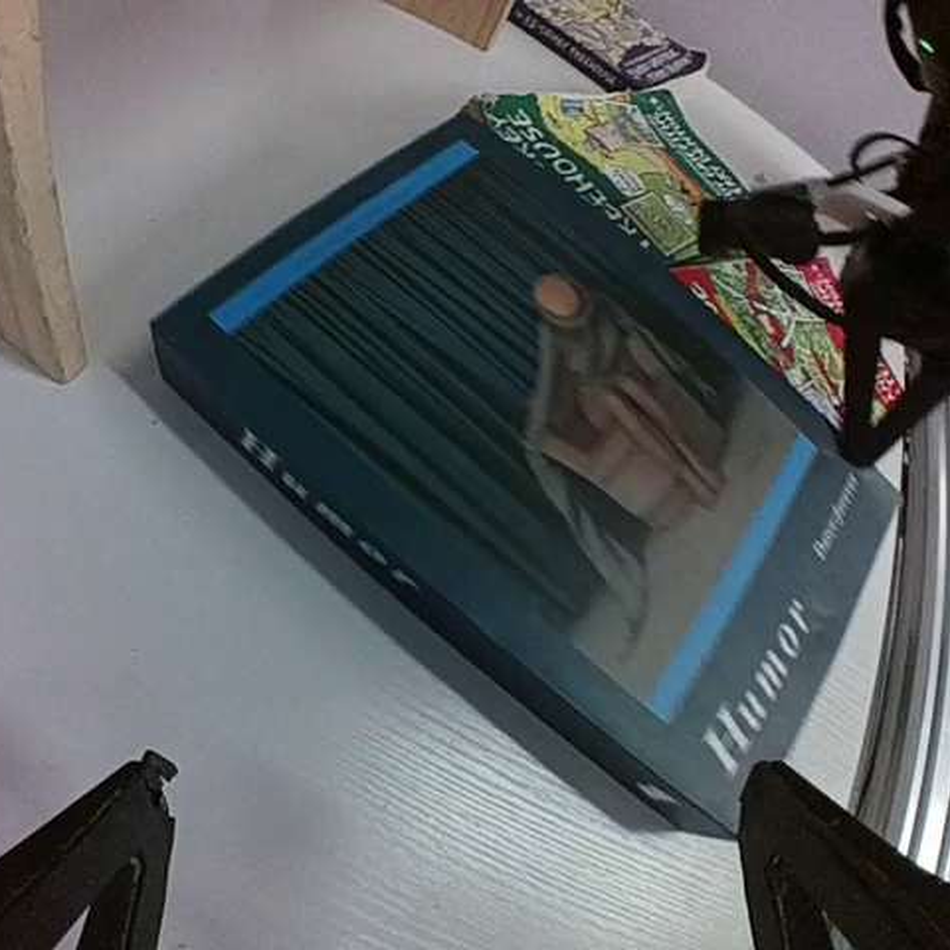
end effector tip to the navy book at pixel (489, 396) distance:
7 in
